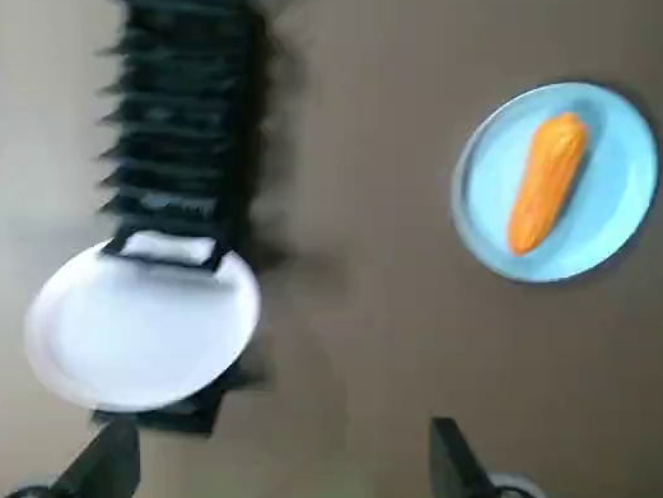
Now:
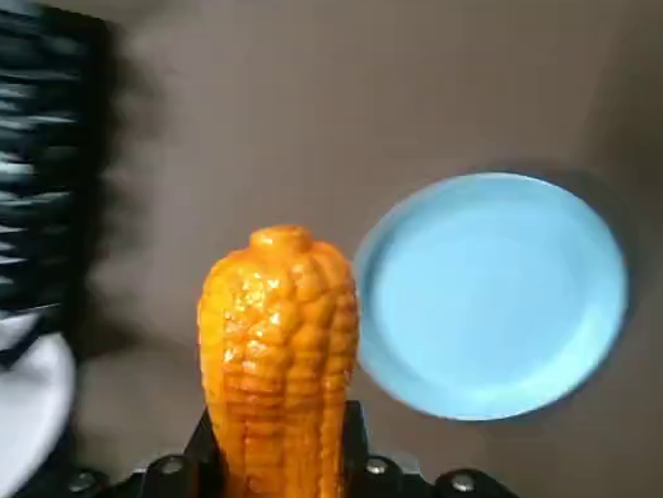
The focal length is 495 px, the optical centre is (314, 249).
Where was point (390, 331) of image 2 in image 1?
[485, 220]
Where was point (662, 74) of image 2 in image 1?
out of view
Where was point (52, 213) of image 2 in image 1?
[233, 155]
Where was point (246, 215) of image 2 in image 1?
[369, 143]
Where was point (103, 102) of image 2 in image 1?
[258, 70]
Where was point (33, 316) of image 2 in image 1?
[219, 240]
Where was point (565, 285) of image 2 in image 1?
[614, 164]
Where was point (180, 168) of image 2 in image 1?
[317, 113]
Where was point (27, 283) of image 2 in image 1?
[217, 212]
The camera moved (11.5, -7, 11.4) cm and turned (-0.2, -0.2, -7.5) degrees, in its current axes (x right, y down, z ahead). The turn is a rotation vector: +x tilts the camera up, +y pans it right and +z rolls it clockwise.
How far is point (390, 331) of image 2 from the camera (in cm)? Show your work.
In image 1: (485, 220)
Lens distortion: small
With the camera's turn undone = (485, 220) rotated by (0.2, 0.2, 7.5) degrees = (489, 241)
Shift in x = 489 - 390 = 99 px
Pixels from centre = 489 - 314 = 175 px
Depth = (focal length × move right - pixels from centre × move ahead) / shift = (495 × 11.5 - 175 × 11.4) / 99 = (5692.5 - 1995) / 99 = 3697.5 / 99 = 37.3 cm
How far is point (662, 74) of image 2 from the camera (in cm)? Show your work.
In image 1: out of view, so can't triangulate
Depth by eye ≈ 30.4 cm
